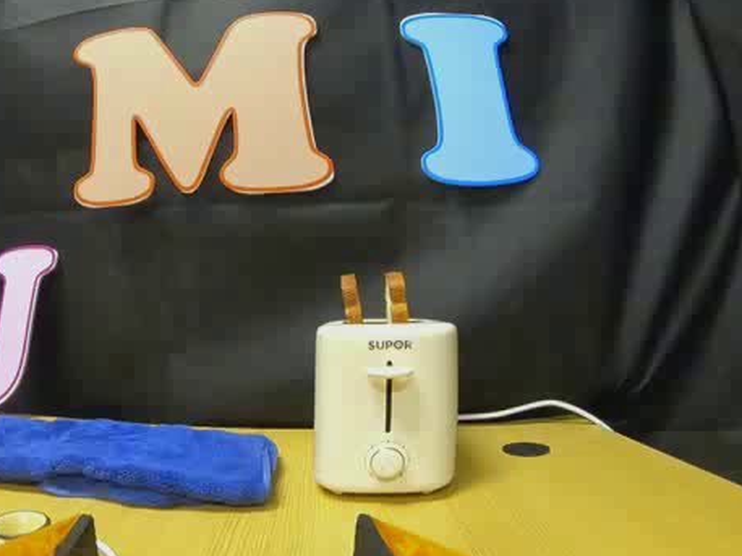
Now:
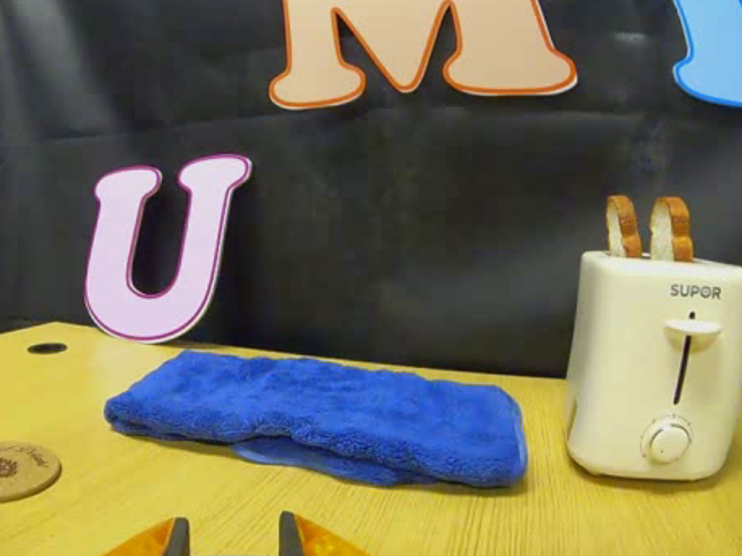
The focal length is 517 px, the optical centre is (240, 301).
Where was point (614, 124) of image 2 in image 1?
[368, 210]
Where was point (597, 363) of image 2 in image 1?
[325, 406]
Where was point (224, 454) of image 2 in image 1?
[33, 491]
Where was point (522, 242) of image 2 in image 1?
[291, 313]
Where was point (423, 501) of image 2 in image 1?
[191, 518]
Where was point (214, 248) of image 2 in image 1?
[24, 330]
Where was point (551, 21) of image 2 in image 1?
[318, 124]
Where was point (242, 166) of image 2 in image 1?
[49, 256]
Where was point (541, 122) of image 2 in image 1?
[304, 213]
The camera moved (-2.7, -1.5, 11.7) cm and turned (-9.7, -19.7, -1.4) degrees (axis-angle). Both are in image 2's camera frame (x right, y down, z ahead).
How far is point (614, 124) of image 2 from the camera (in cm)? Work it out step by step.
Same point in image 1: (368, 210)
Lens distortion: too large to triangulate
Depth ≈ 45.0 cm
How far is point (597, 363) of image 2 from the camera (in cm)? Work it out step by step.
Same point in image 1: (325, 406)
Lens distortion: too large to triangulate
Depth ≈ 31.5 cm
